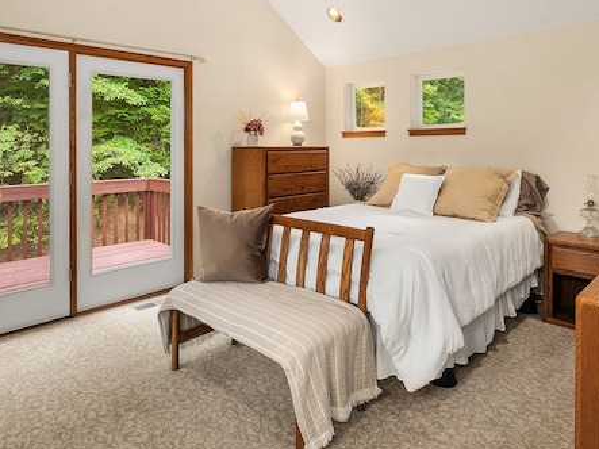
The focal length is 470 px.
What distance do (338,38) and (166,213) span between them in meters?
2.42

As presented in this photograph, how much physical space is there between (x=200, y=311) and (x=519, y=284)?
2269mm

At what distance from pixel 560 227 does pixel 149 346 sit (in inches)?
125

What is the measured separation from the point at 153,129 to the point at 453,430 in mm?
3158

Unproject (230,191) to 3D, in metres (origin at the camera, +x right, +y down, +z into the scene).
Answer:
(-0.65, -0.32, 4.51)

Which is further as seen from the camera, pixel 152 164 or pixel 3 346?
pixel 152 164

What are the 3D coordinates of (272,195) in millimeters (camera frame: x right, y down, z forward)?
(-239, -262, 4248)

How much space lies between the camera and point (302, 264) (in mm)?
2561

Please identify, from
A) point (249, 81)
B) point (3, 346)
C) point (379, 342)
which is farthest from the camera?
point (249, 81)

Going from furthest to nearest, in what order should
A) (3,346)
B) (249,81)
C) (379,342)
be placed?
1. (249,81)
2. (3,346)
3. (379,342)

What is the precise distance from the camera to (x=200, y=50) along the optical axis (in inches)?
164

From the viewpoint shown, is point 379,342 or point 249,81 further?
point 249,81

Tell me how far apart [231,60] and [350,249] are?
2.80m

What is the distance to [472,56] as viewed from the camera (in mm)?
4034

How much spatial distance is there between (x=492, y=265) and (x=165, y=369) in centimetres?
200

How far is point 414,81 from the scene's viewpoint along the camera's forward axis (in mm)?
4540

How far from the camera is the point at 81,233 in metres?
3.58

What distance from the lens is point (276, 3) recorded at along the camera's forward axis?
15.1ft

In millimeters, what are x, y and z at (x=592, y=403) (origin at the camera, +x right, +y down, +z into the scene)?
(865, 528, 1341)

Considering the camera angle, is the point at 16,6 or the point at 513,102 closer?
the point at 16,6

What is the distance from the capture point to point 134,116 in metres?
3.82

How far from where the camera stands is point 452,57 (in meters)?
4.18

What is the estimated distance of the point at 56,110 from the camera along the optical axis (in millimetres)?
3346
